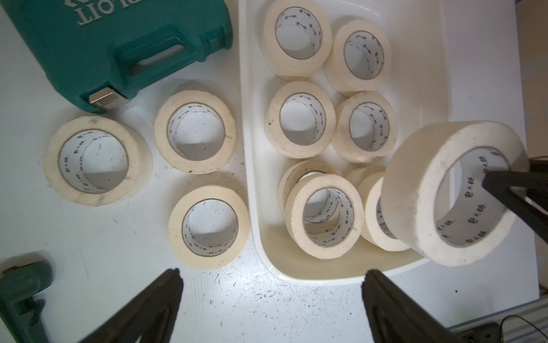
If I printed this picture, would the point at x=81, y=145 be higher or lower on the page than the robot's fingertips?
Higher.
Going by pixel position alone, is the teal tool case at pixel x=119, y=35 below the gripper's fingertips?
No.
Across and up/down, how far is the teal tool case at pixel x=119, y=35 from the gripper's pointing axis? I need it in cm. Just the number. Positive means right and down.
(-19.8, -12.3)
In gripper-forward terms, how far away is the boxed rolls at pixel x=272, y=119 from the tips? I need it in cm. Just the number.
23.7
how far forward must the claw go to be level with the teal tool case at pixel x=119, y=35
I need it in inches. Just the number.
9.1
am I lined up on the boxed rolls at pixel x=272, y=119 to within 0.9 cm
No.
